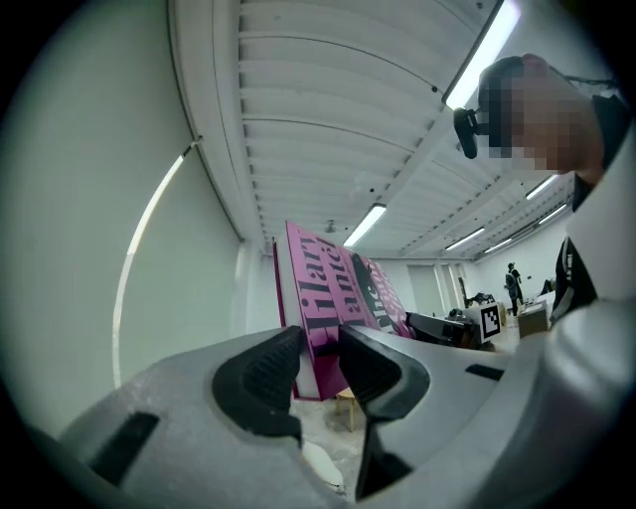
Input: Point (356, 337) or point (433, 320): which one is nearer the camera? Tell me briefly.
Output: That's point (356, 337).
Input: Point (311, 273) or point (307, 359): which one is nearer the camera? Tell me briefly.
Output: That's point (307, 359).
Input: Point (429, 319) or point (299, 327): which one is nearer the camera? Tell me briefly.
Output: That's point (299, 327).
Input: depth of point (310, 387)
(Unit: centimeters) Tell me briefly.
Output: About 8.2 cm.
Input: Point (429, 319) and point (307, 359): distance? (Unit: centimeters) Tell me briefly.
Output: Looks like 21.6 cm.
